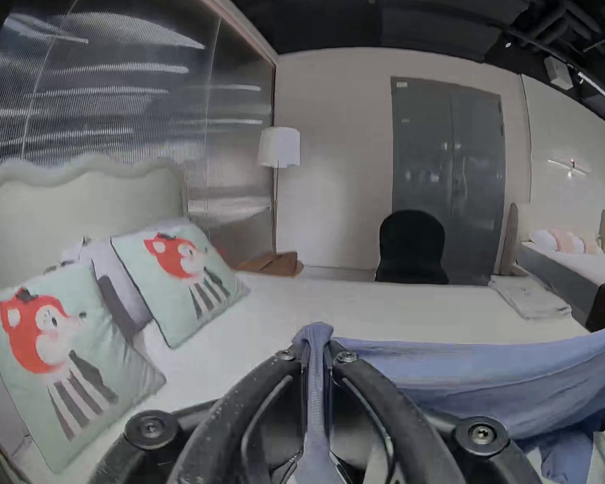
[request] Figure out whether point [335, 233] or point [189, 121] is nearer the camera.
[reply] Point [189, 121]
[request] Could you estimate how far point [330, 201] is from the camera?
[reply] 2.40 m
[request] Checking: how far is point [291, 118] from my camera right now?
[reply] 2.33 m
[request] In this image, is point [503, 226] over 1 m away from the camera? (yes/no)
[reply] Yes
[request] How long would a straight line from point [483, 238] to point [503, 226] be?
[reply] 0.34 m
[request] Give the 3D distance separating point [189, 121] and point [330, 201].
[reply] 1.62 m
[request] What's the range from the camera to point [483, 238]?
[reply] 2.05 m
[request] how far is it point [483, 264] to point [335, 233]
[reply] 1.91 m
